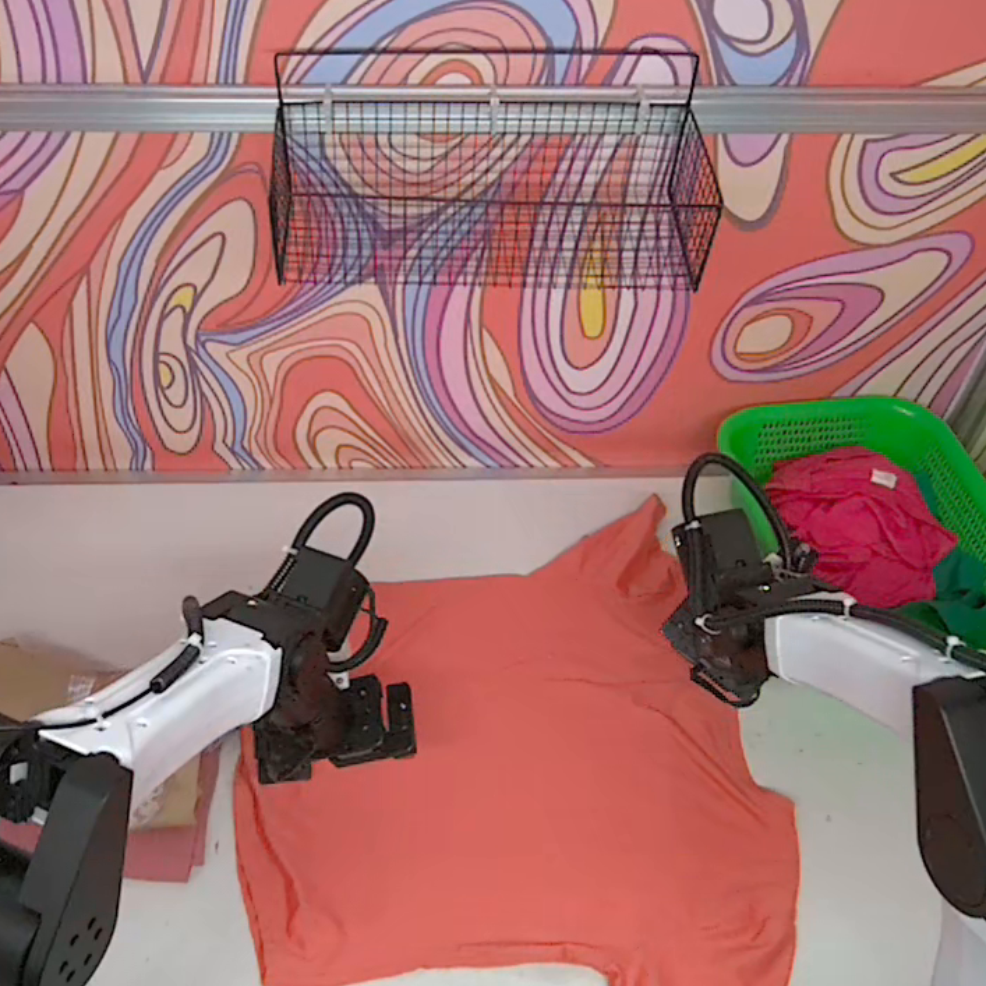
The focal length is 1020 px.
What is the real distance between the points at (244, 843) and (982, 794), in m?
0.616
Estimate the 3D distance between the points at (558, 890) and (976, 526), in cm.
61.5
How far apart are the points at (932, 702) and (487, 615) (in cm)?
58.8
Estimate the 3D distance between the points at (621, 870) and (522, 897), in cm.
9.4
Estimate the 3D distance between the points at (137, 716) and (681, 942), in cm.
55.0
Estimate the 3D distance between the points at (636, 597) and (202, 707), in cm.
63.3
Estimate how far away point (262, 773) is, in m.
0.873
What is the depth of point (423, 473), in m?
1.288
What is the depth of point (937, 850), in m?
0.566
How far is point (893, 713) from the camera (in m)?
0.618
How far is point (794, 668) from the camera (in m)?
0.719
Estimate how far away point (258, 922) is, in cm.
88.0
